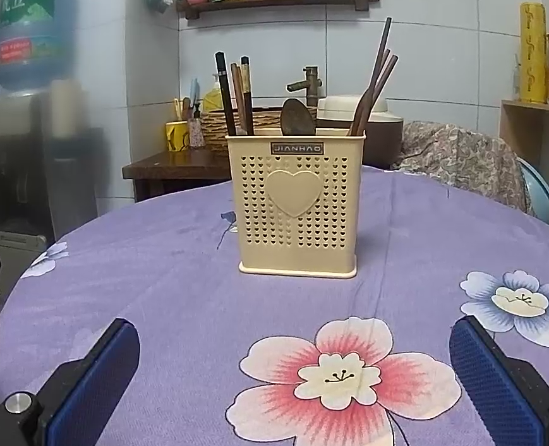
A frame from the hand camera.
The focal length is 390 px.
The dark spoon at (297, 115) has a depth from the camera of 40.5 centimetres.
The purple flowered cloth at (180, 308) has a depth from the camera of 36.9 centimetres.
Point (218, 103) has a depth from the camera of 140.2 centimetres.
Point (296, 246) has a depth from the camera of 41.9 centimetres.
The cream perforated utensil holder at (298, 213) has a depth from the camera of 40.3 centimetres.
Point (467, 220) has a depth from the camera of 55.8 centimetres.
